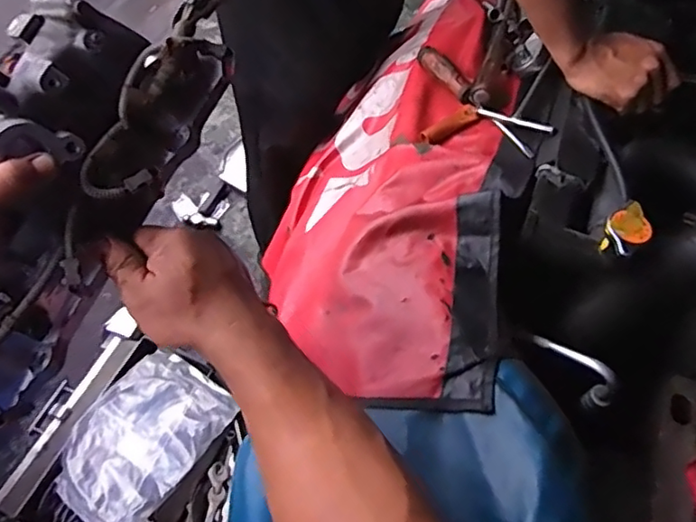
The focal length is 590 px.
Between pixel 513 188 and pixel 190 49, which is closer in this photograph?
pixel 190 49

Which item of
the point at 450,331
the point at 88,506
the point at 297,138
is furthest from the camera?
the point at 88,506

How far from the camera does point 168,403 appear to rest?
1381 millimetres

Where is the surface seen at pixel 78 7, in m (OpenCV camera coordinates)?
(-0.174, -0.165, 0.382)

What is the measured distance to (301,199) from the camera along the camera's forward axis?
0.94 metres

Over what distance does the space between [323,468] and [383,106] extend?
599 millimetres

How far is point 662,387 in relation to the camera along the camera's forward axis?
0.69m

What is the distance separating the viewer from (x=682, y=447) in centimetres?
64.3

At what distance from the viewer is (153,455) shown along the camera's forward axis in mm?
1323

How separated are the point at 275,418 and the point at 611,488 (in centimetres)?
42.4

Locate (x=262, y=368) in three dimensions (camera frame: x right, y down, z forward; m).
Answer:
(-0.055, 0.069, 0.389)

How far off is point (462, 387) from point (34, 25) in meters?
0.42

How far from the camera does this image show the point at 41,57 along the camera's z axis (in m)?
0.40

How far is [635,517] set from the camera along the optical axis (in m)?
0.59

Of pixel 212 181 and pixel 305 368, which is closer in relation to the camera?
pixel 305 368

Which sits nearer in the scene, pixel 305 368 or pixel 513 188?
pixel 305 368

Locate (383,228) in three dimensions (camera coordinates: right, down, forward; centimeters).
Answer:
(3.7, -3.5, 62.1)

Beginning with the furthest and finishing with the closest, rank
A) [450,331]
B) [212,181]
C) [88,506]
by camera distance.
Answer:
[212,181] → [88,506] → [450,331]

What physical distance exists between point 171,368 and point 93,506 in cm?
32.3

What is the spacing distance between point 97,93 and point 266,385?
23.5 cm

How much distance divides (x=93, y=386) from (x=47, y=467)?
0.670ft

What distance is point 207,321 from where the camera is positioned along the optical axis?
39.8 cm

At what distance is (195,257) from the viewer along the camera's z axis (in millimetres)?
411
